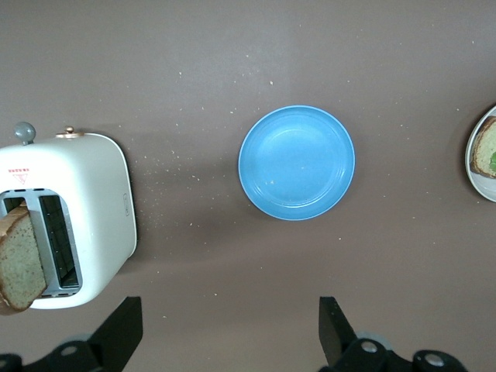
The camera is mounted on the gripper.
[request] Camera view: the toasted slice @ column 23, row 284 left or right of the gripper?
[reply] The toasted slice @ column 23, row 284 lies to the gripper's left.
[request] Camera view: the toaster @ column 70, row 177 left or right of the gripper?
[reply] The toaster @ column 70, row 177 lies to the gripper's left.
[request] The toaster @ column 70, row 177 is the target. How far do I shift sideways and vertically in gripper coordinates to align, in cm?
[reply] The in-plane displacement from the gripper axis to the toaster @ column 70, row 177 amounts to 20.8cm to the left and 5.9cm up.
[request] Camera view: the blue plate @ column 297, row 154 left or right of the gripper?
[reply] The blue plate @ column 297, row 154 lies to the gripper's right.
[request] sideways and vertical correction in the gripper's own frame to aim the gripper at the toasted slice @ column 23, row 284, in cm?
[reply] The sideways and vertical offset from the gripper's axis to the toasted slice @ column 23, row 284 is 25.7cm to the left and 6.6cm down.
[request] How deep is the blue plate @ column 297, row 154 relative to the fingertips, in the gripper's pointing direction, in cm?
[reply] Measured along the approach axis, the fingertips are short of the blue plate @ column 297, row 154 by 36.7cm.
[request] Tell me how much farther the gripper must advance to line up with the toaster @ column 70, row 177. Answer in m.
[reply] Along the gripper's pointing direction, the toaster @ column 70, row 177 lies ahead of the fingertips by 0.202m.
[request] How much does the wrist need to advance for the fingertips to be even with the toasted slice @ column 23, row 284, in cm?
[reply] For the fingertips to be even with the toasted slice @ column 23, row 284, the arm must advance 18.0cm.
